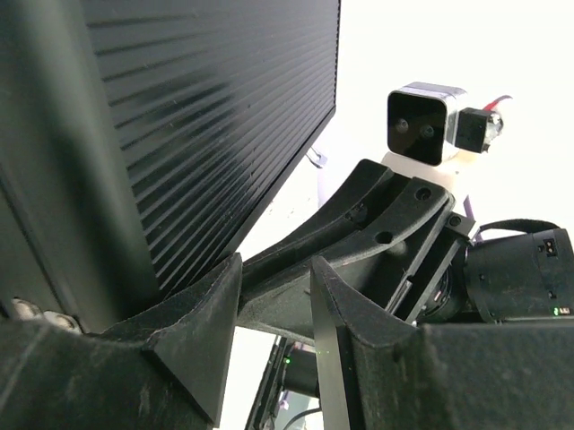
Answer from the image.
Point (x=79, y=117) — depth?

The camera is 6.7 cm from point (x=79, y=117).

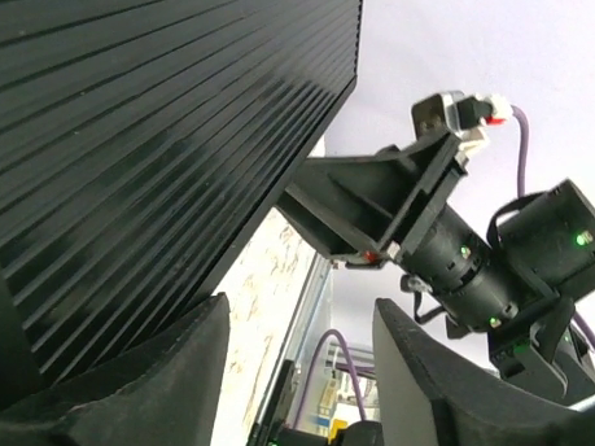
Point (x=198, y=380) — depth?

The camera is 11.4 cm from point (x=198, y=380).

